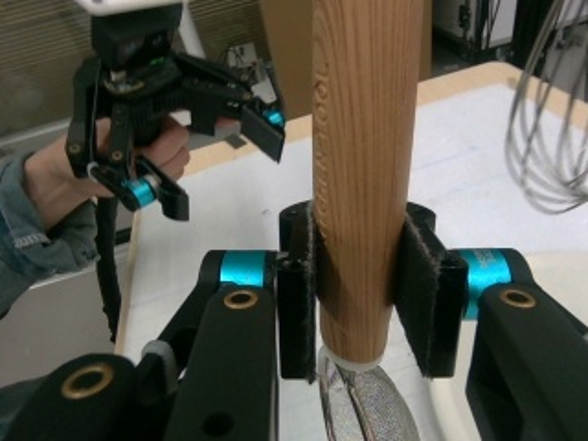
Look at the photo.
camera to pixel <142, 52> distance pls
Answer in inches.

The camera is separated from pixel <142, 52> by 10.5 inches.

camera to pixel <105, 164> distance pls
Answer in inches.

The camera is separated from pixel <105, 164> by 9.4 inches.

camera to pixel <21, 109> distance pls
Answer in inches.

The camera is separated from pixel <21, 109> by 93.7 inches.

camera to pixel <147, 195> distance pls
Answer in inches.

The camera is separated from pixel <147, 195> by 9.1 inches.

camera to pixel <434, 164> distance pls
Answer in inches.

The camera is separated from pixel <434, 164> by 17.1 inches.

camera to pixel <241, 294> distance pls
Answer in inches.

The camera is separated from pixel <241, 294> by 2.8 inches.

